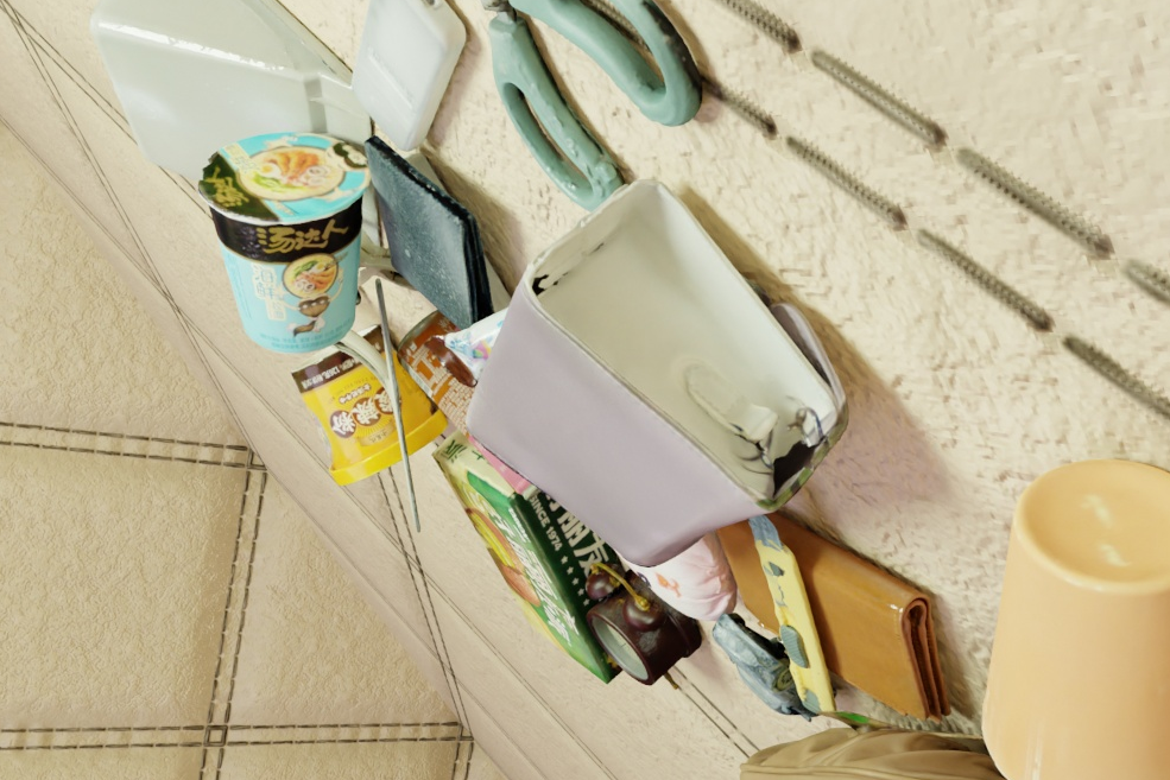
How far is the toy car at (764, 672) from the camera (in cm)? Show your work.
Edges: (733, 612), (809, 719)
Actual span across the line of sight ≈ 8.2 cm
Span in pixels = sqrt((809 - 733)^2 + (719 - 612)^2) = 131 px
Focal length ≈ 1090 px
Distance from the camera = focal length * actual span / span in pixels = 1090 * 8.2 / 131 = 68.2 cm
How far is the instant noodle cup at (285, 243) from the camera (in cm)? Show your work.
Edges: (283, 132), (283, 353)
Actual span across the line of sight ≈ 14.7 cm
Span in pixels = 353 - 132 = 221 px
Distance from the camera = focal length * actual span / span in pixels = 1090 * 14.7 / 221 = 72.5 cm
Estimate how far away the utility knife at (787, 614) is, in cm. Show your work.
Edges: (765, 516), (820, 714)
Actual span across the line of sight ≈ 11.2 cm
Span in pixels = sqrt((820 - 765)^2 + (714 - 516)^2) = 205 px
Distance from the camera = focal length * actual span / span in pixels = 1090 * 11.2 / 205 = 59.6 cm
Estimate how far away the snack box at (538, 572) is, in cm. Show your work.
Edges: (453, 433), (608, 682)
Actual span across the line of sight ≈ 24.8 cm
Span in pixels = sqrt((608 - 453)^2 + (682 - 433)^2) = 293 px
Distance from the camera = focal length * actual span / span in pixels = 1090 * 24.8 / 293 = 92.3 cm
